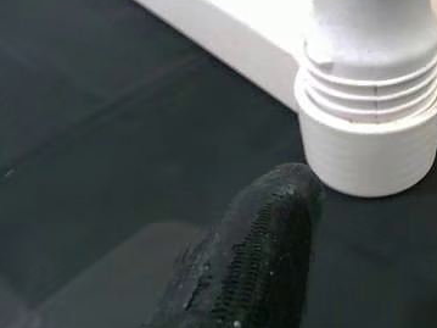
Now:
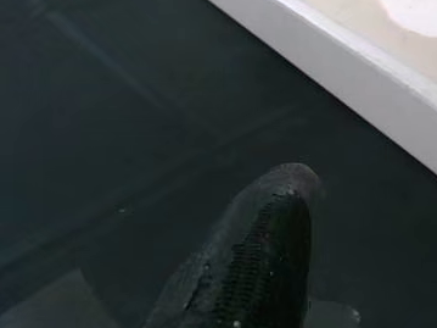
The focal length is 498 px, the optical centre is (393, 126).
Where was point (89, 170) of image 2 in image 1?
out of view
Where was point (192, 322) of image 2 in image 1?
on the gripper
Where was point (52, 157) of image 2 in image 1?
out of view
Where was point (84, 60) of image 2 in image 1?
out of view
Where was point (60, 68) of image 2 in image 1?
out of view
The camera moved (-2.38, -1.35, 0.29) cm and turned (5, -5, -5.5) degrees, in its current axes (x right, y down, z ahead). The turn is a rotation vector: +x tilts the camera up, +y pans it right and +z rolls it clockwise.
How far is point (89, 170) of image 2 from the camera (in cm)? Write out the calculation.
Same point in image 1: out of view, so can't triangulate
Depth ≈ 23.1 cm
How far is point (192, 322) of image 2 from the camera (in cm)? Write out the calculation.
Same point in image 1: it moves with the camera, so can't triangulate
Depth ≈ 6.0 cm
